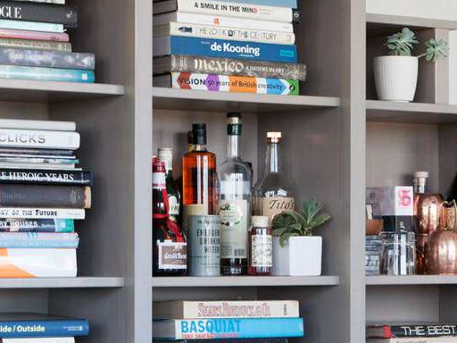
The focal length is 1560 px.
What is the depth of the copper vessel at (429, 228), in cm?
368.9
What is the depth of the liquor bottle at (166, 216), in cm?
324.8
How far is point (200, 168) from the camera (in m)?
3.346
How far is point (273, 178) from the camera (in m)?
3.484
